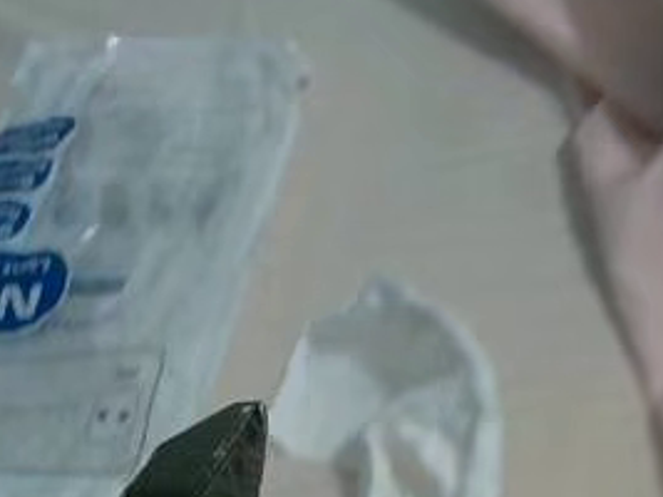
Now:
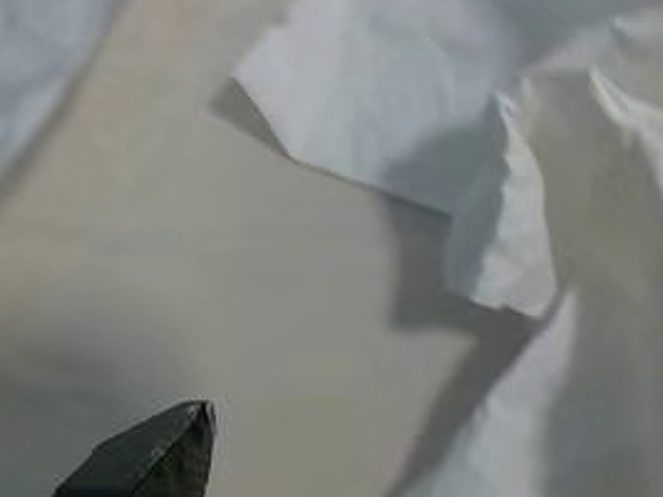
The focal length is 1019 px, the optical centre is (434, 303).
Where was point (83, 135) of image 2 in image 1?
hidden
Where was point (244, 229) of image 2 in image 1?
[275, 494]
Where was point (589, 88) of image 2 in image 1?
[397, 422]
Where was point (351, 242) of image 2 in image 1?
[321, 491]
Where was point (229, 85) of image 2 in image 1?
hidden
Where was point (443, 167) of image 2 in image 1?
[356, 452]
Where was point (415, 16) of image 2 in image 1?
[336, 384]
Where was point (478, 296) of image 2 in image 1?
out of view
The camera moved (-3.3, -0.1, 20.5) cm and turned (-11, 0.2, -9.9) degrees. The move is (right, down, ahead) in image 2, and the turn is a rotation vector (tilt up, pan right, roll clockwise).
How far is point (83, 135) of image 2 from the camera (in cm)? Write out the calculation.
In image 1: hidden, so can't triangulate
Depth by eye ≈ 15.3 cm
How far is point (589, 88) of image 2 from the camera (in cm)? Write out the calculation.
In image 1: (397, 422)
Lens distortion: small
Without the rotation = (397, 422) rotated by (11, -0.2, 9.9) degrees = (391, 218)
Shift in x = 391 - 589 = -198 px
Pixels from centre = 391 - 434 = -43 px
Depth = (focal length · move right - pixels from centre · move ahead) / shift = (1019 · (-3.3) - (-43) · 20.5) / (-198) = (-3362.7 - (-881.5)) / (-198) = -2481.2 / (-198) = 12.5 cm
